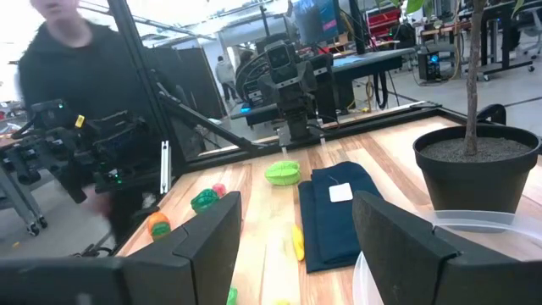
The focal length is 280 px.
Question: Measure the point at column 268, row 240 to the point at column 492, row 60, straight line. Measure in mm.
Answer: 5258 millimeters.

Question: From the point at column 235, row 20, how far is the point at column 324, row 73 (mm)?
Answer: 3594 millimeters.

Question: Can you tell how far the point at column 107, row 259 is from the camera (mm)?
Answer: 36 millimeters.

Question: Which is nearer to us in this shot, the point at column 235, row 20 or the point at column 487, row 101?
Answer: The point at column 487, row 101.

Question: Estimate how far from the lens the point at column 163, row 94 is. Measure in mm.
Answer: 738 millimeters.

